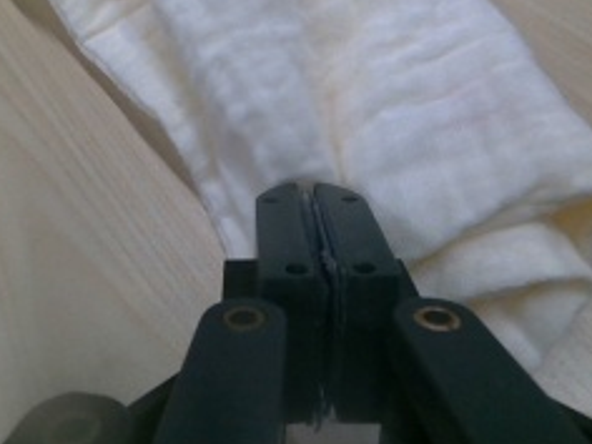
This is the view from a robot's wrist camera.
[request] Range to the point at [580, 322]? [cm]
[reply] 9.9
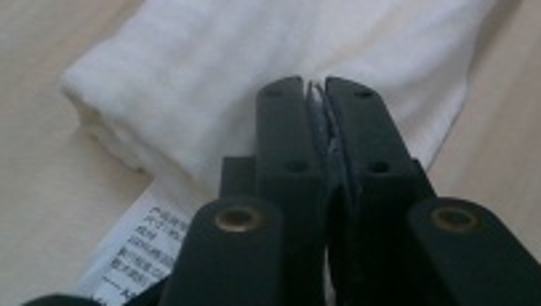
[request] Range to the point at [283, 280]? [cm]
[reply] 7.1
